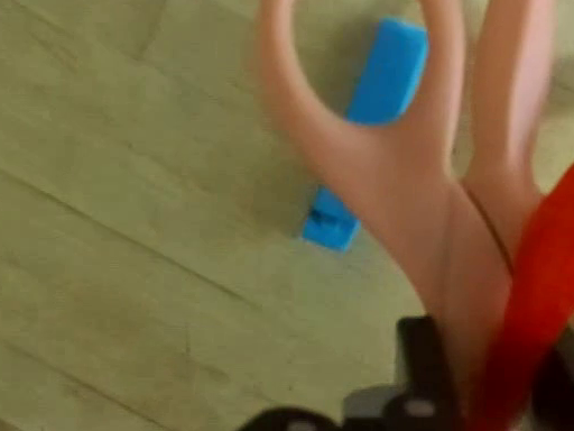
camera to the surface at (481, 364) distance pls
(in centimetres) 15.6 cm
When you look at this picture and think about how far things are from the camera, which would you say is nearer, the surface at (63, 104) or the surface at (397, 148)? The surface at (397, 148)
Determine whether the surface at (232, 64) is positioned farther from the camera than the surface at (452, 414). Yes
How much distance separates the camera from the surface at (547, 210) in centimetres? 15.1 cm
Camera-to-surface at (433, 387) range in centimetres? 13.3 cm
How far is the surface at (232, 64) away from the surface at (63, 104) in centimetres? 5.1 cm
